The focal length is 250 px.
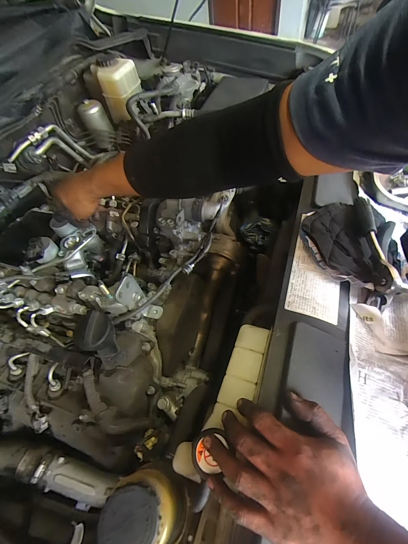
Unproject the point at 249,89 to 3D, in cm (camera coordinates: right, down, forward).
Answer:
(15.1, -60.2, 84.3)

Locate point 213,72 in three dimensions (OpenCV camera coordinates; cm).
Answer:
(3.9, -73.3, 94.2)

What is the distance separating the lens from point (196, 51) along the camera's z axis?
0.90m

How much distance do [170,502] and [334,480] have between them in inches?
7.43

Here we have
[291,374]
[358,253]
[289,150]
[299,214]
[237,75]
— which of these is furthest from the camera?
[237,75]

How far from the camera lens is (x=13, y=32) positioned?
1.933ft

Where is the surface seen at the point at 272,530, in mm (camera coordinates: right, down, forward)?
(62, 235, 227)

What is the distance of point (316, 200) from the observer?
485 mm

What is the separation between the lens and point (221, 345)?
0.65 metres

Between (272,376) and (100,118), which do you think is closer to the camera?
(272,376)

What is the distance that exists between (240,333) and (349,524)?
224 mm

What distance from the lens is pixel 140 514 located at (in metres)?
0.27

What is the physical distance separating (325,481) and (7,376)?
1.870 feet

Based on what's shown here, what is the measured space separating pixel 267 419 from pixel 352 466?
0.09 metres

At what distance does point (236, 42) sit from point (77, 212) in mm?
821

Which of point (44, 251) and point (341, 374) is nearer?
point (341, 374)

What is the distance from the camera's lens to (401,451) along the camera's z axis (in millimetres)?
319

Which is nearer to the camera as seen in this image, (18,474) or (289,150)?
(289,150)

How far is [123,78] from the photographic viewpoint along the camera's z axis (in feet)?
2.45

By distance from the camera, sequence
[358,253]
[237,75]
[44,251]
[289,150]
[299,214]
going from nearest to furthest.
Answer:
[289,150]
[358,253]
[299,214]
[44,251]
[237,75]

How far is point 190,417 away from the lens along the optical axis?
1.429 ft

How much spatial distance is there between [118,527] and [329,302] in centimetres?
38.0

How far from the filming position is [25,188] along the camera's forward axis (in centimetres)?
71.3
